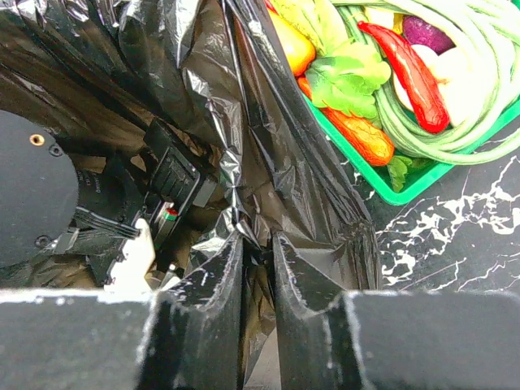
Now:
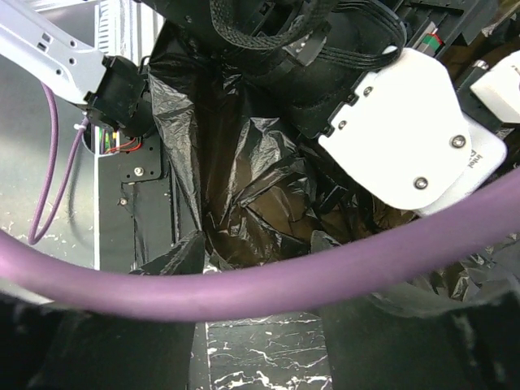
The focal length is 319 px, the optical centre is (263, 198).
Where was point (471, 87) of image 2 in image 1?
moved
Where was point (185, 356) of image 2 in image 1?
on the gripper
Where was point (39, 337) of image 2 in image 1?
on the gripper
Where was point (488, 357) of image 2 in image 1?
on the gripper
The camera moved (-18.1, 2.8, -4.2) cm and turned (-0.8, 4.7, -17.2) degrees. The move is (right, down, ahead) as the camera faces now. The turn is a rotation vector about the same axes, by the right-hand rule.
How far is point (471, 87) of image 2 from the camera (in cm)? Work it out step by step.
In image 1: it moved, so can't triangulate
Depth ≈ 11.4 cm
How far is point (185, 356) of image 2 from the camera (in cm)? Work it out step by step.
In image 1: it moves with the camera, so can't triangulate
Depth ≈ 11.1 cm
